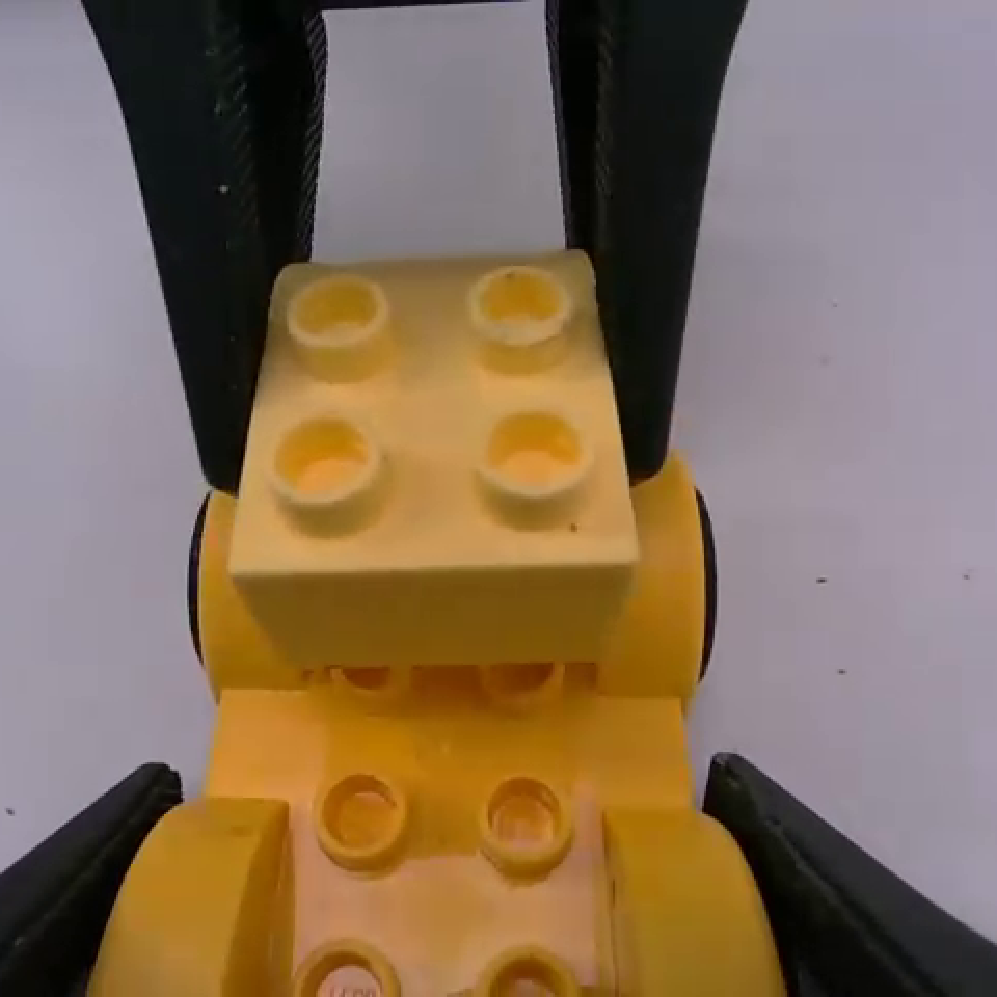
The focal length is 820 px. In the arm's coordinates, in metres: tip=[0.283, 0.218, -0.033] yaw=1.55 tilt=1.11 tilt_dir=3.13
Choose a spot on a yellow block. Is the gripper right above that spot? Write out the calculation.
Yellow block: at (437, 509)
Where the gripper would land: (438, 806)
Gap right in the picture ≈ 0.001 m
Gap up in the picture ≈ 0.010 m
Picture right, in the arm's axes = (cos(yaw), sin(yaw)) = (cos(1.55), sin(1.55)) = (0.021, 1.000)
Picture up, in the arm's axes = (-sin(yaw), cos(yaw)) = (-1.000, 0.021)
Move = gap right * picture right + gap up * picture up = 0.001 * (0.021, 1.000) + 0.010 * (-1.000, 0.021) = (-0.010, 0.001) m
Goal = tip + move = (0.283, 0.218) + (-0.010, 0.001) = (0.273, 0.219) m
Distance to move = sqrt((-0.010)^2 + 0.001^2) = 0.010 m
Lined up (within 0.02 m)? 0.010 < 0.02, so yes
